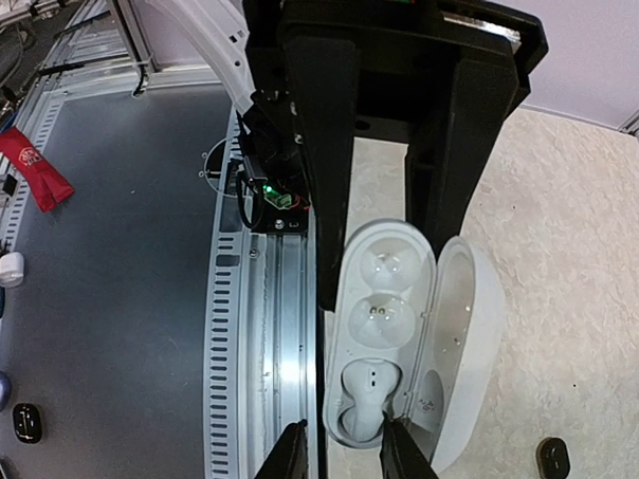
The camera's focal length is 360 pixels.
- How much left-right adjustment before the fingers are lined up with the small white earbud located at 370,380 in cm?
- Should be 0.7 cm right.
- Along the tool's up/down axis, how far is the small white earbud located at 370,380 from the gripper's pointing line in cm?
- Target offset 2.0 cm up.
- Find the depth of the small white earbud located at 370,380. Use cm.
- Approximately 8.8 cm.
